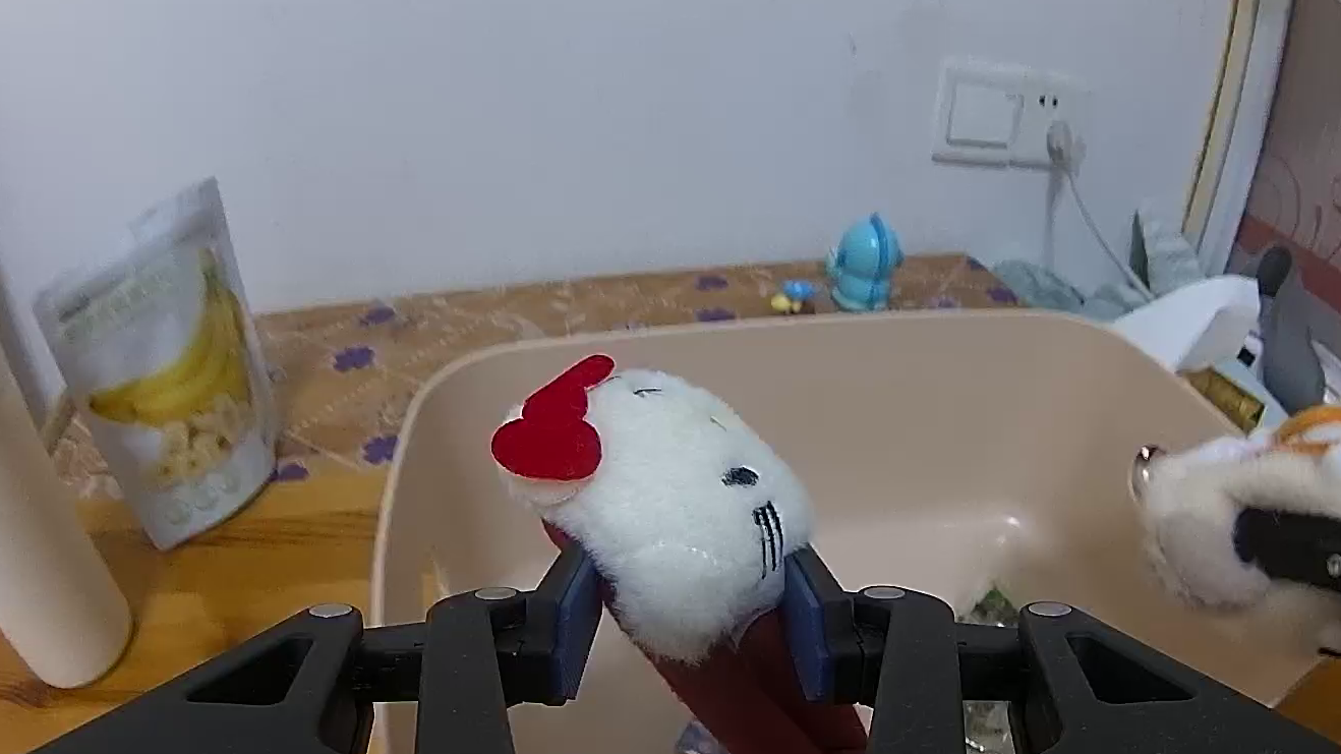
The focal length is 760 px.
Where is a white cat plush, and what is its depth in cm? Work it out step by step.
Position in the image: (685, 496)
Opposite edges: (627, 636), (806, 491)
Span in pixels = sqrt((806 - 627)^2 + (636 - 491)^2) = 230 px
Real span: about 4.6 cm
Depth = focal length * real span / span in pixels = 760 * 4.6 / 230 = 15.2 cm
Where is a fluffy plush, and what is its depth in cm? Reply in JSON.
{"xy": [1305, 496], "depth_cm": 14.4}
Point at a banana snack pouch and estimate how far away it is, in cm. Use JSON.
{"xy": [166, 363], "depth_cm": 29.9}
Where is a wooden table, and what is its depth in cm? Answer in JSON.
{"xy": [186, 577], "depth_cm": 30.4}
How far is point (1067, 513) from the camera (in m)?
0.339
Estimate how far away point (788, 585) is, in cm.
13.4
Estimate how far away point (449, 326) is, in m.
0.509
